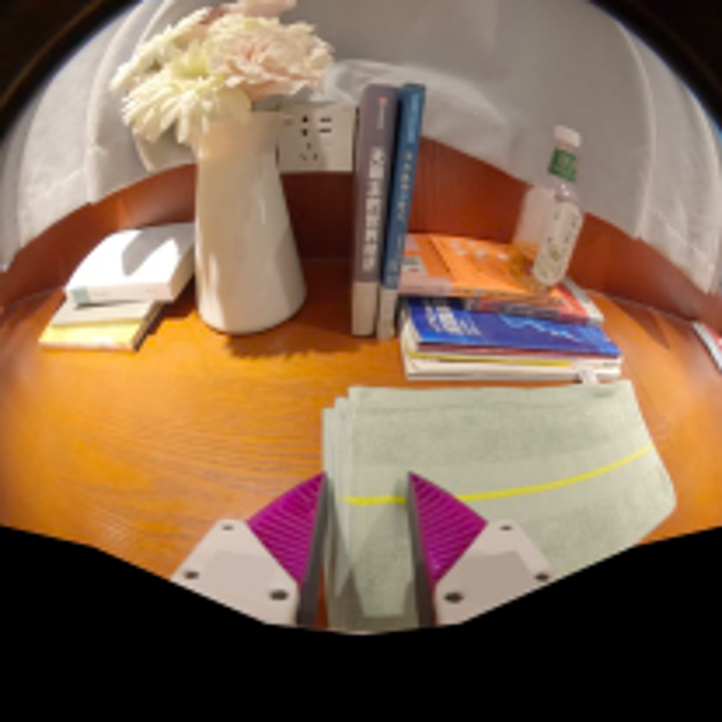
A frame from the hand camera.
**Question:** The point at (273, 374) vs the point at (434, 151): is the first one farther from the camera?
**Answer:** no

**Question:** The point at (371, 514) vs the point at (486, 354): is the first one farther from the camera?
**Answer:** no

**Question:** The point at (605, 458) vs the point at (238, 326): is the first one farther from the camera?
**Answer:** no

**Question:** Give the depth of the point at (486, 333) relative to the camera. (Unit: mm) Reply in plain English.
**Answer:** I'd say 287mm.

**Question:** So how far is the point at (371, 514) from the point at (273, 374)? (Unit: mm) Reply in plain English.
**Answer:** Roughly 151mm in a straight line.

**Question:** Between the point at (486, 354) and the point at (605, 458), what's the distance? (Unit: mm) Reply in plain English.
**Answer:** roughly 163mm

